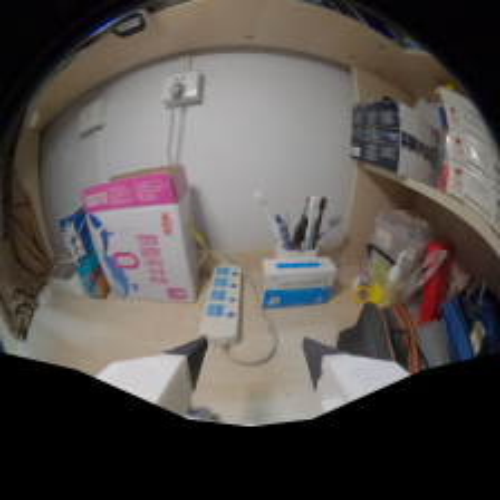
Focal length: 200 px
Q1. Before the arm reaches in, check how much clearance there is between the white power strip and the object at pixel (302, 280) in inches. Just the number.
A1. 1.9

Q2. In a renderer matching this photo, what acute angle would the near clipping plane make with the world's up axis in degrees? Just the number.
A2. 31

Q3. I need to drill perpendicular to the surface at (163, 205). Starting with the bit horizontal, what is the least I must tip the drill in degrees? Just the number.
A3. 2

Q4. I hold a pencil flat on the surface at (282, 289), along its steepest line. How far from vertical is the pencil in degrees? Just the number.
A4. 1

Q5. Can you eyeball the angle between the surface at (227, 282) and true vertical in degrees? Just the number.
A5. 88

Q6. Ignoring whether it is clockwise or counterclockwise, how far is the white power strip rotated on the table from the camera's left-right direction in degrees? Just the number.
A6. 90

